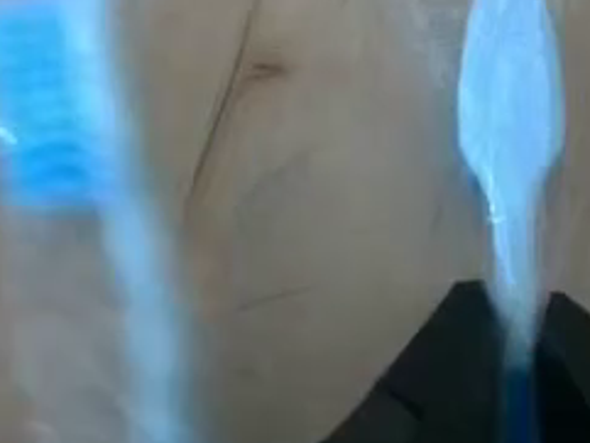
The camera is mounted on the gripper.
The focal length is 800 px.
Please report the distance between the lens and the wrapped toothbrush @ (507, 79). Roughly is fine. about 4 in
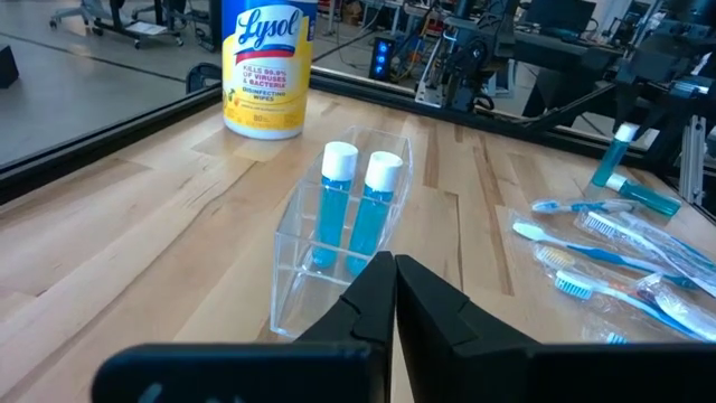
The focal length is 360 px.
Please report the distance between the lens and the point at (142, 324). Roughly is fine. about 8 in
